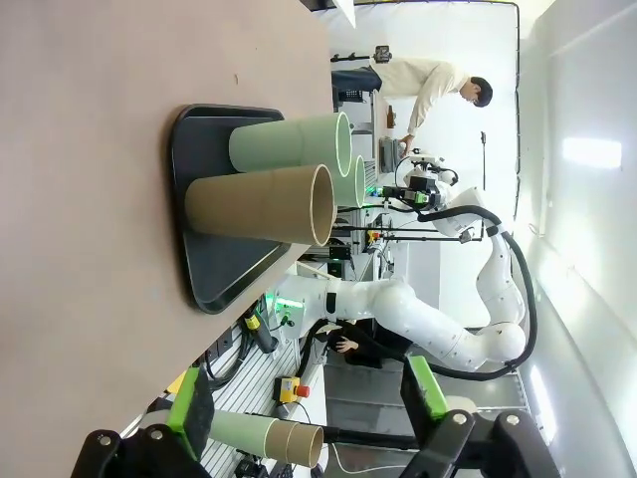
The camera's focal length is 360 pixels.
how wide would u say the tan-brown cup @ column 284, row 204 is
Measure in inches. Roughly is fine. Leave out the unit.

3

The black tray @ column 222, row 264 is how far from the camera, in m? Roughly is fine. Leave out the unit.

0.48

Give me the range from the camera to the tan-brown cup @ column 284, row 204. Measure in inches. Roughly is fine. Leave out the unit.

14

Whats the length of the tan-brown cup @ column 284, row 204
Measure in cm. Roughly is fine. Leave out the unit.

17

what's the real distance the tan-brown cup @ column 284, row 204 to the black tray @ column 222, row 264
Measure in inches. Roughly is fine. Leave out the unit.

7

